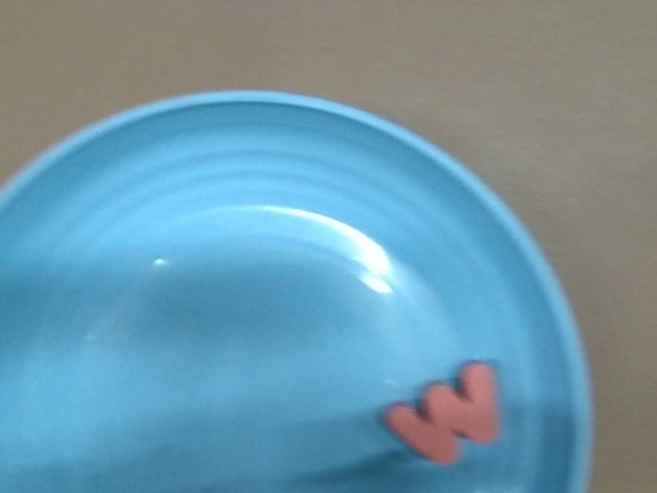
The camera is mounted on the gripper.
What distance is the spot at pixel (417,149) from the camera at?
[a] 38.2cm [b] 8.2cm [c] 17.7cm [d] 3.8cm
[c]
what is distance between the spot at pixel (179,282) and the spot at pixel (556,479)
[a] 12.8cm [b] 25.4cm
[a]
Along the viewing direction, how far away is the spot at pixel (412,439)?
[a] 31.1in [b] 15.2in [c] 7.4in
[c]
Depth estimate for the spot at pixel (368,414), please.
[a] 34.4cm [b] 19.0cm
[b]
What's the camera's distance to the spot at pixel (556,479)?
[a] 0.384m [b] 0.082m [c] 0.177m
[c]
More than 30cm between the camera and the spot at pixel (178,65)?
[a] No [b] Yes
[a]
